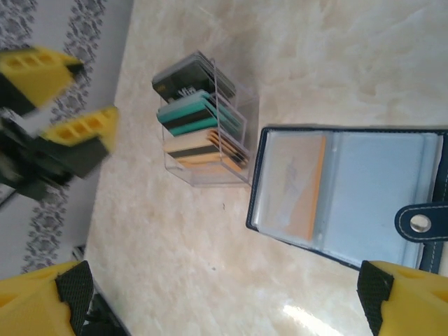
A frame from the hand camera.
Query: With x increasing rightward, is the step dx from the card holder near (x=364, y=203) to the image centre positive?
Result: no
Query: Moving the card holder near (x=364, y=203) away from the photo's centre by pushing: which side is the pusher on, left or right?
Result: left
